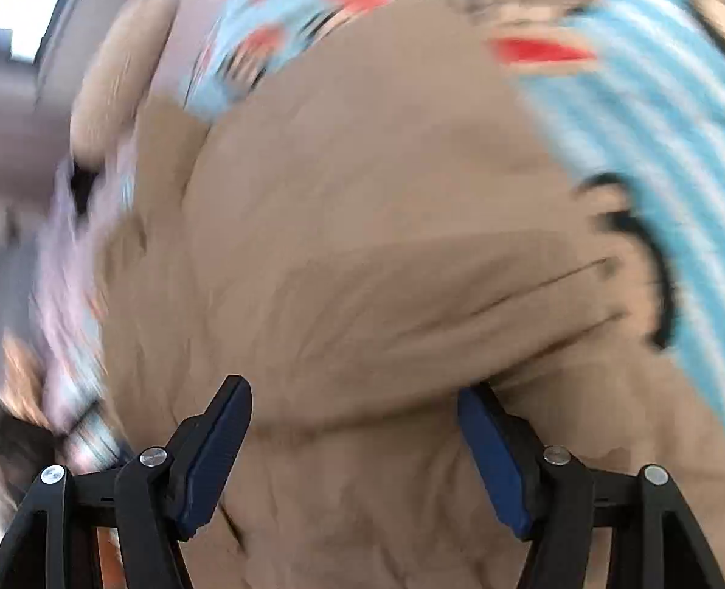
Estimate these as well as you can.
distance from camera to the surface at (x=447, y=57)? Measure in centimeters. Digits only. 11.1
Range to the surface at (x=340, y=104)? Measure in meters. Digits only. 0.141
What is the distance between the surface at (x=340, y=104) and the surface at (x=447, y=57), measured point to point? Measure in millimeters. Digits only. 49
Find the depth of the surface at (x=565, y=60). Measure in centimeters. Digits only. 10.6
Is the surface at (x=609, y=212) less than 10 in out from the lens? yes
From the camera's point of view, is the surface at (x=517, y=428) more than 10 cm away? no
